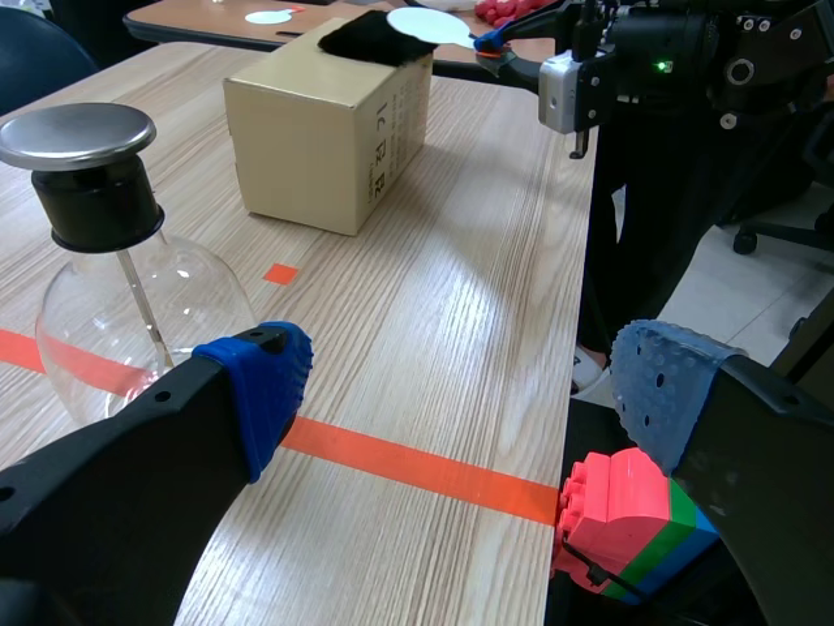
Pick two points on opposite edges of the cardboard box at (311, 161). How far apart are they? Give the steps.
True span ~ 12.4 cm
Edge pixels: (297, 222), (337, 57)
Span in the image = sqrt((337 - 297)**2 + (222 - 57)**2) = 170 px
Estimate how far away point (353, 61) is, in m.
0.38
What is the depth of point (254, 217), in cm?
41.1
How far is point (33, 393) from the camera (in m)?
0.28
